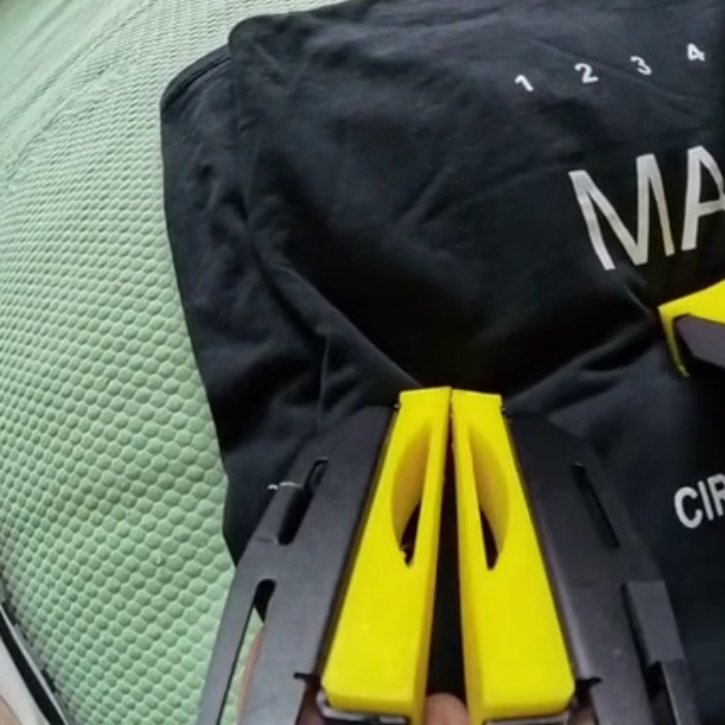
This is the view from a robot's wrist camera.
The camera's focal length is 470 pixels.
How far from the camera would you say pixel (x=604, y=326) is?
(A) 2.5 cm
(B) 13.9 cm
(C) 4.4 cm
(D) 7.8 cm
(B) 13.9 cm
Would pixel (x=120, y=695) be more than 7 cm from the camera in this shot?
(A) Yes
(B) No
(A) Yes
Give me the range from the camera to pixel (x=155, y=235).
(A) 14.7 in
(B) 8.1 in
(B) 8.1 in
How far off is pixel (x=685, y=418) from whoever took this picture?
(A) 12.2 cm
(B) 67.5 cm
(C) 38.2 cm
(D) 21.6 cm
(A) 12.2 cm
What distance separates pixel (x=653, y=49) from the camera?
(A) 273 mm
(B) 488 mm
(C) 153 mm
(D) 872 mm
(C) 153 mm
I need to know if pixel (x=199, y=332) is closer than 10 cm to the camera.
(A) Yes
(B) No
(B) No
